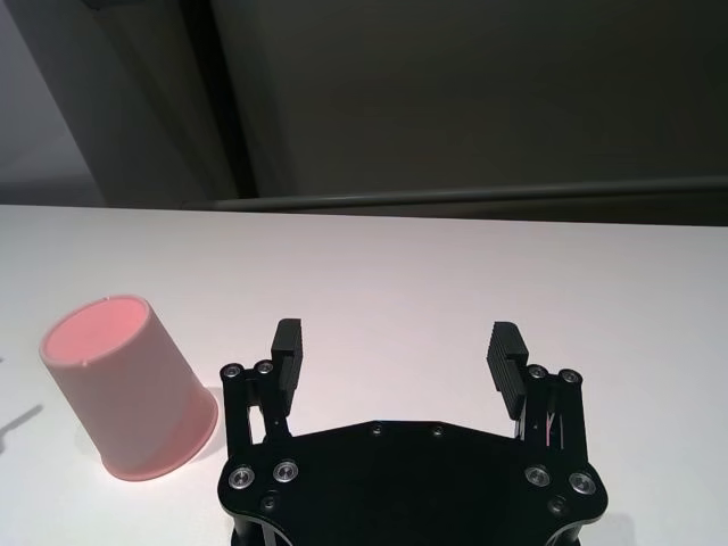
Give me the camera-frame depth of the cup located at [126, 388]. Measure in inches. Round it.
8 inches.
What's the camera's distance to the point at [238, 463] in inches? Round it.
4 inches.
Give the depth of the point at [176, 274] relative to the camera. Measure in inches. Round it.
16 inches.
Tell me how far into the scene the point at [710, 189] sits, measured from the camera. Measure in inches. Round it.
26 inches.
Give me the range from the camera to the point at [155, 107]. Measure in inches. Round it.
29 inches.
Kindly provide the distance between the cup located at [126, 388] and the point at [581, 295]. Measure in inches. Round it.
11 inches.
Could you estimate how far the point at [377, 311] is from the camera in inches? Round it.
13 inches.
